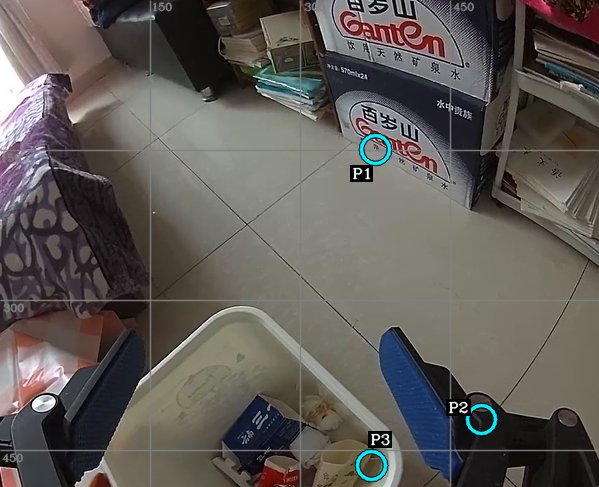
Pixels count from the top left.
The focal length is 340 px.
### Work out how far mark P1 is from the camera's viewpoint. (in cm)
74.5

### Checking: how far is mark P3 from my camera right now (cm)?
39.1

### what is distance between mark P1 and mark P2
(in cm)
73.5

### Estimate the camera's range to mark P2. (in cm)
6.6

